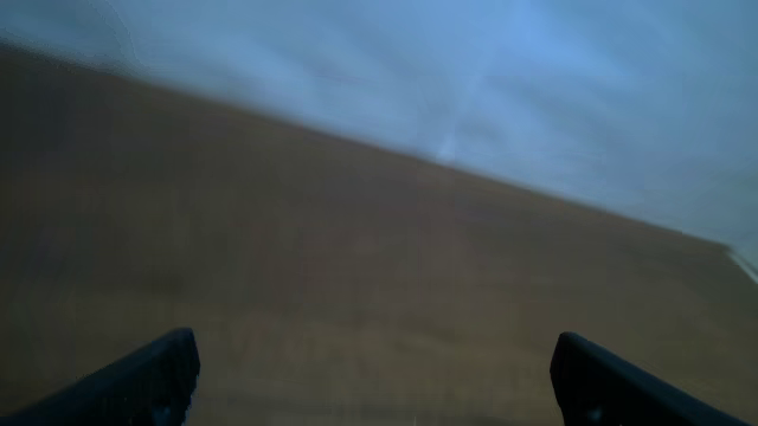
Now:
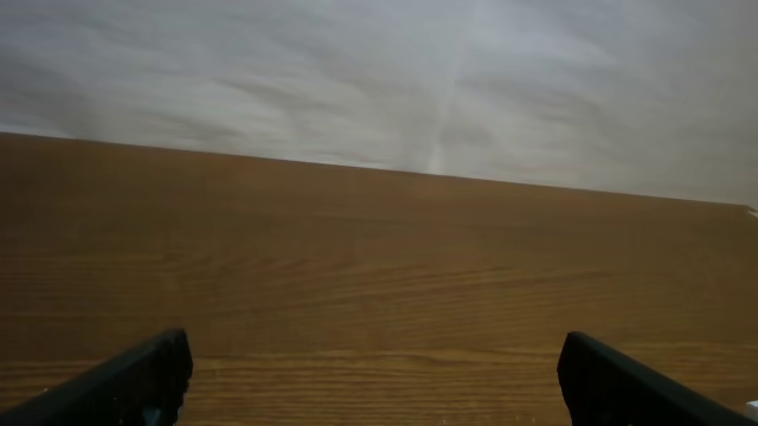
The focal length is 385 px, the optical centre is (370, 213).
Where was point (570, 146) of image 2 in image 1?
[576, 160]
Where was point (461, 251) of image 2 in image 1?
[450, 247]
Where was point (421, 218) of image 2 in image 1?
[419, 207]
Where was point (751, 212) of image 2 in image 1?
[729, 254]
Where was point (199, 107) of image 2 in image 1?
[225, 58]
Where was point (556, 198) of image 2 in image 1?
[551, 207]
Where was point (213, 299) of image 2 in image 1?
[218, 258]
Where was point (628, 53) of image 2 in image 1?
[654, 81]
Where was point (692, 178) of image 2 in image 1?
[685, 210]
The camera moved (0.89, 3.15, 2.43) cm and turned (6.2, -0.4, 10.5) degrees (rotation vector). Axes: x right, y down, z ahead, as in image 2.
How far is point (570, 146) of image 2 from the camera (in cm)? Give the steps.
Same point in image 1: (576, 160)
Lens distortion: small
With the camera's turn undone = (576, 160) rotated by (-6.2, 0.4, -10.5) degrees = (567, 165)
Shift in y = 165 - 146 = 19 px
Pixels from centre = 165 - 213 = -48 px
Depth = (focal length · move down - pixels from centre · move ahead) / shift = (385 · 3.15 - (-48) · 2.43) / 19 = (1212.75 - (-116.64)) / 19 = 1329.39 / 19 = 70.0 cm
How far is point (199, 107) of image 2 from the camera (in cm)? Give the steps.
Same point in image 1: (225, 58)
Lens distortion: small
With the camera's turn undone = (225, 58) rotated by (-6.2, 0.4, -10.5) degrees = (212, 132)
Shift in y = 132 - 107 = 25 px
Pixels from centre = 132 - 213 = -81 px
Depth = (focal length · move down - pixels from centre · move ahead) / shift = (385 · 3.15 - (-81) · 2.43) / 25 = (1212.75 - (-196.83)) / 25 = 1409.58 / 25 = 56.4 cm
